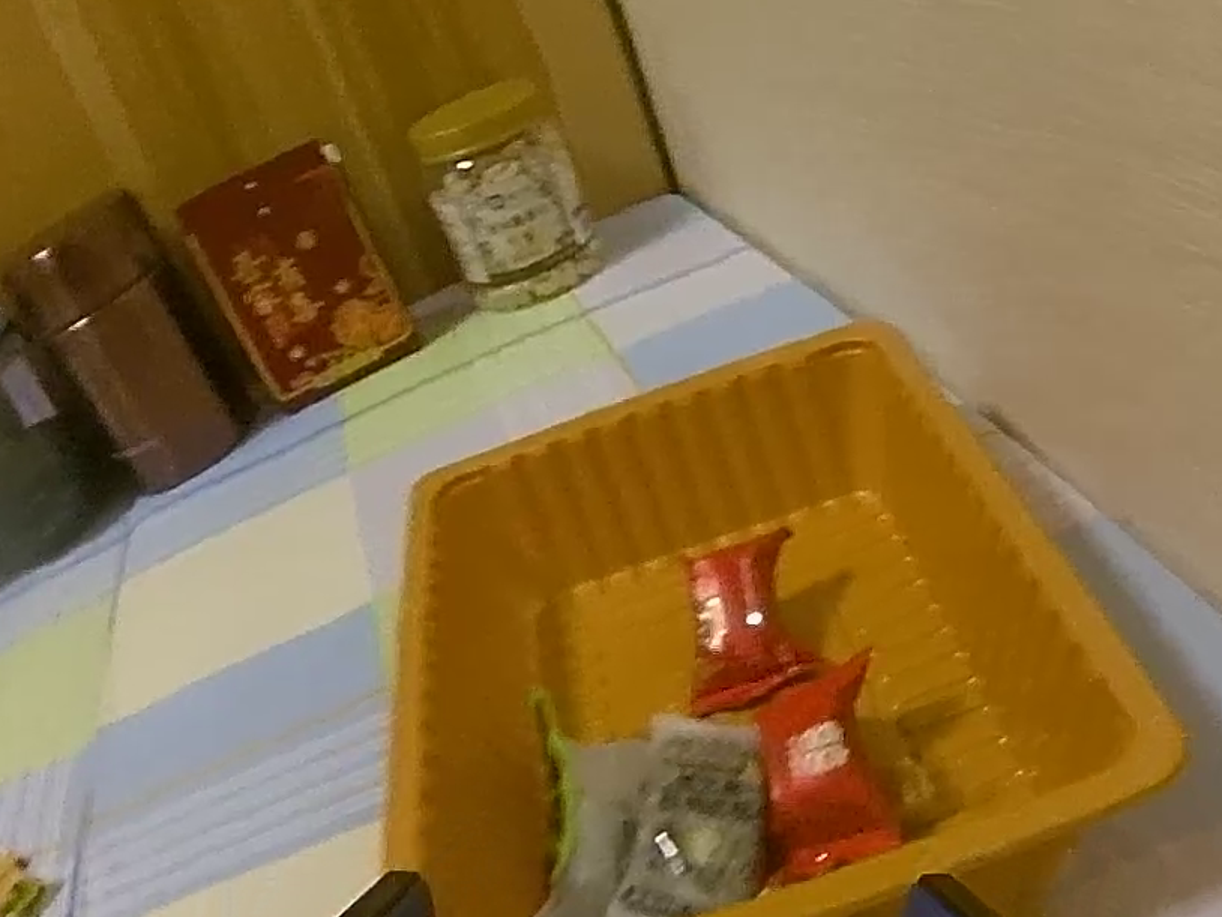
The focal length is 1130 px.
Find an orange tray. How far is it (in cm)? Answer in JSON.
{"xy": [550, 553], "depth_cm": 48.9}
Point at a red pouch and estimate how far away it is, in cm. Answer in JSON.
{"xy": [833, 817], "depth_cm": 33.4}
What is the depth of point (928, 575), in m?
0.42
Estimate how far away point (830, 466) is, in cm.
47.9
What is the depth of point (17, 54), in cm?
62.1
